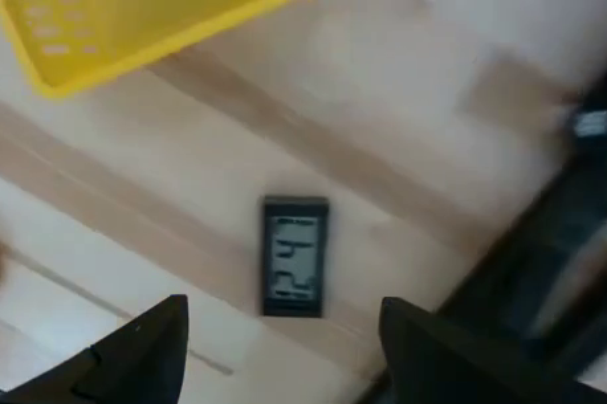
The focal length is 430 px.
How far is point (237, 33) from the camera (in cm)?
19.5
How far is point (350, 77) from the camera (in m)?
0.197
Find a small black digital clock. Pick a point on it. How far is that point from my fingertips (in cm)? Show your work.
Where the fingertips would meet: at (285, 312), depth ≈ 10.9 cm
Small black digital clock: at (294, 217), depth ≈ 21.5 cm
Forward = object depth − fingertip depth = 21.5 − 10.9 = 10.6 cm
Right of the fingertips ≈ 1.5 cm
Down from the fingertips ≈ -2.9 cm
Straight-line distance = √(forward² + right² + down²) = √(10.6² + 1.5² + (-2.9)²) = 11.1 cm
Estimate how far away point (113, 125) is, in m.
0.216
